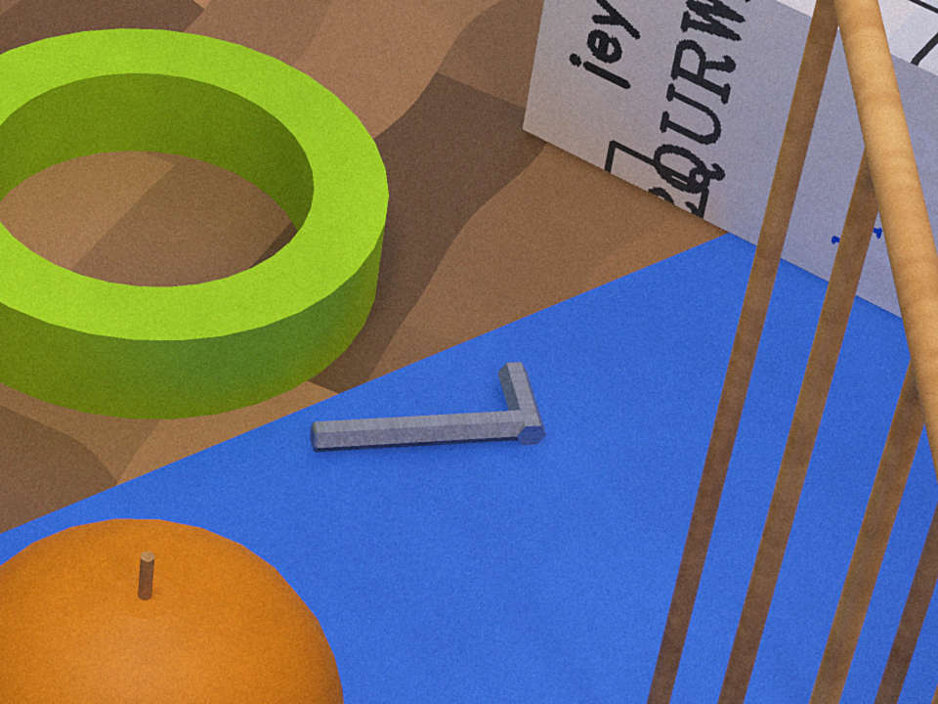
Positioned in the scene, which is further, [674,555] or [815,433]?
[674,555]

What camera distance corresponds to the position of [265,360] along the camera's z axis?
0.695 m

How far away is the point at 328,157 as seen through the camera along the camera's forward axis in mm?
732

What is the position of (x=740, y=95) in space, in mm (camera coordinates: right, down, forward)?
(64, -61, 740)

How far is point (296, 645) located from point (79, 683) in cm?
4.2

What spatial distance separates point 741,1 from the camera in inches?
28.52

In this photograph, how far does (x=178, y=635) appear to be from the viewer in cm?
55.5

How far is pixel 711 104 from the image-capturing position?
0.746m

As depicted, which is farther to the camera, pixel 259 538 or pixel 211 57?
pixel 211 57

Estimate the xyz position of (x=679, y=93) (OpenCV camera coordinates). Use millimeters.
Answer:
(50, -62, 750)

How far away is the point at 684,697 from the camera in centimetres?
65.4

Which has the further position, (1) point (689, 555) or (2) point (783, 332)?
(2) point (783, 332)

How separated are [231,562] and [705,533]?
89 mm

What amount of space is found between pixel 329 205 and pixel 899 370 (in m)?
0.140

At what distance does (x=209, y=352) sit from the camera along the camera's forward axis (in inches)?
27.00

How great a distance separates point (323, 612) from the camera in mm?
659

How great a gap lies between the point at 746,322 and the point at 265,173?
23.0 centimetres
